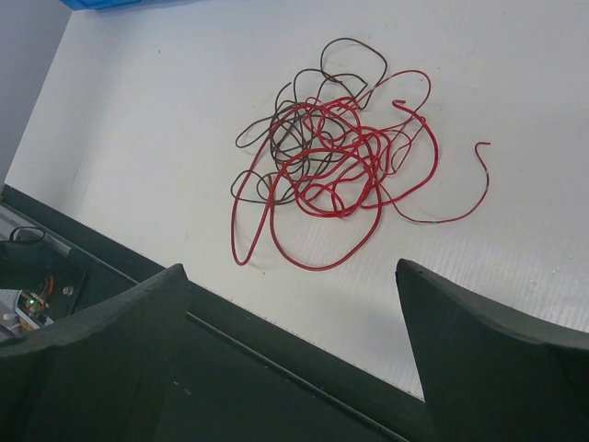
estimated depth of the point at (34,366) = 2.4 inches.
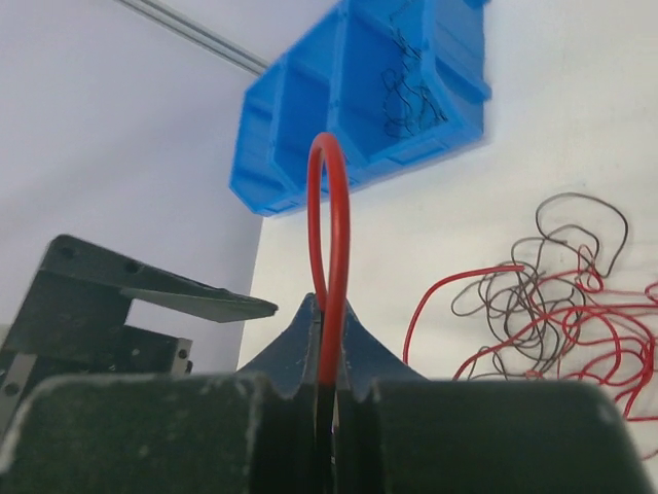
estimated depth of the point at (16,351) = 7.8 inches.
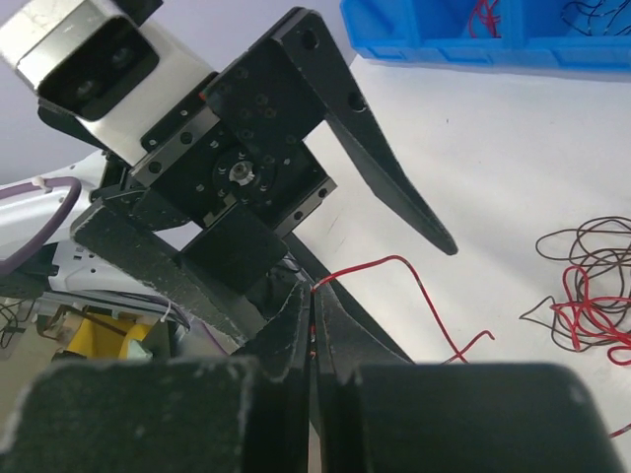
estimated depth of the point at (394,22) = 26.0 inches.
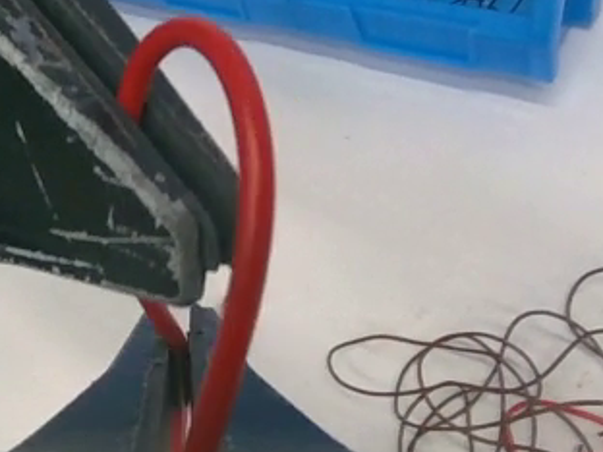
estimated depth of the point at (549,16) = 14.9 inches.
